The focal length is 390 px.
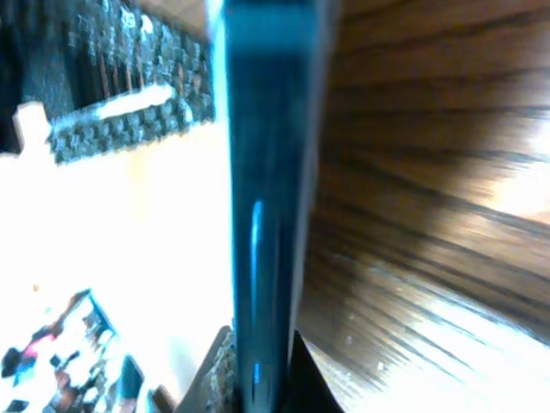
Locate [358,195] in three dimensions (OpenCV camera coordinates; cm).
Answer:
(2.2, -0.3, 10.3)

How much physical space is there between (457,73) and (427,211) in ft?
0.100

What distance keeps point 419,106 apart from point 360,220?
0.119 feet

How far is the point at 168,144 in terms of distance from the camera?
20.0 cm

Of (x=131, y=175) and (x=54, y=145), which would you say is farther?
(x=131, y=175)

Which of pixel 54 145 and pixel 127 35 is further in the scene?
pixel 54 145

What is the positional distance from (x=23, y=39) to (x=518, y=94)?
0.133m

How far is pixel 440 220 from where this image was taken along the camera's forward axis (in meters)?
0.086

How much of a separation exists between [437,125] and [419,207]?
0.020 meters

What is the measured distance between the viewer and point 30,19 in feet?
0.367

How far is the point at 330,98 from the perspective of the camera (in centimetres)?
10.0

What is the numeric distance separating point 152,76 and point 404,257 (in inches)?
3.30

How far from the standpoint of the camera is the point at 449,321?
93 mm

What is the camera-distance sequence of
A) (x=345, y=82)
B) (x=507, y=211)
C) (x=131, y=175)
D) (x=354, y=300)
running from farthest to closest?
1. (x=131, y=175)
2. (x=354, y=300)
3. (x=345, y=82)
4. (x=507, y=211)

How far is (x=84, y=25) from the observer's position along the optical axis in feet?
0.350

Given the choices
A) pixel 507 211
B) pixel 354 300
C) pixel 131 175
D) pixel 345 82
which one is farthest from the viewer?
pixel 131 175

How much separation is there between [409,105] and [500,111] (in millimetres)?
19

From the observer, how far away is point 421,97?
0.080 m

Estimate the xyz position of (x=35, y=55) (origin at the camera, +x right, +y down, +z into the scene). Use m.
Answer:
(-0.074, -0.047, 0.117)

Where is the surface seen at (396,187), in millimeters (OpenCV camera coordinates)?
(29, -5, 93)

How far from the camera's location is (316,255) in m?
0.127

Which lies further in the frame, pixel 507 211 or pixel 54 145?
pixel 54 145

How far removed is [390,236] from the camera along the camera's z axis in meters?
0.099
